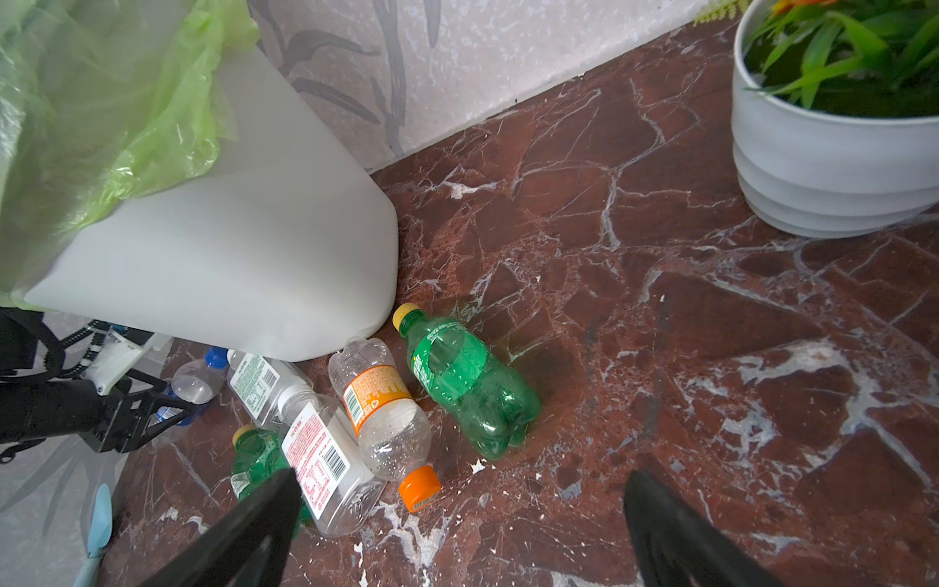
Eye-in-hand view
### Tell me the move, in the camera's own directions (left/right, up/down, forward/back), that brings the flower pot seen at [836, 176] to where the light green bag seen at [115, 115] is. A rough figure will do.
left by 363 mm; up by 31 mm; forward by 5 mm

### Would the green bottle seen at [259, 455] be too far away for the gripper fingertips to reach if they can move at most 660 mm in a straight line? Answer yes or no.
no

